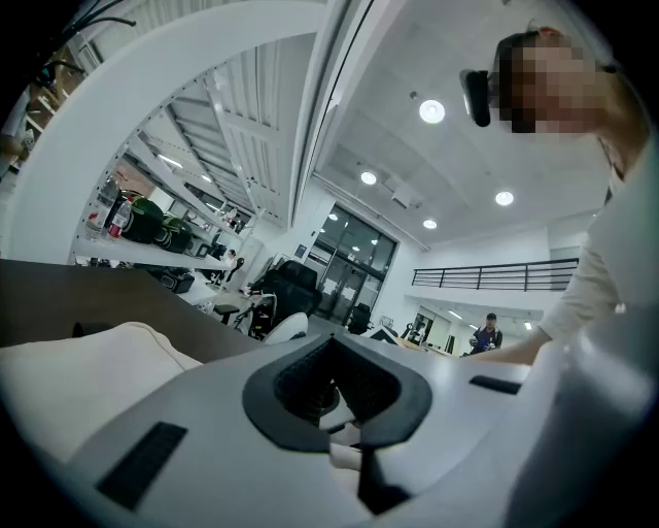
between the spot at pixel (351, 220) and the spot at pixel (205, 265) which is further from camera
spot at pixel (351, 220)
closer one? the spot at pixel (432, 184) / the spot at pixel (438, 304)
spot at pixel (432, 184)
Give me the depth of the spot at pixel (339, 194). Answer in centimetres. Number only.
583
Can you tell how far the spot at pixel (418, 328) is from the camera? Answer in centimetres. Number only.
559
Tell me the distance between the camera and the spot at pixel (280, 227). Answer in centimetres. Number only.
535
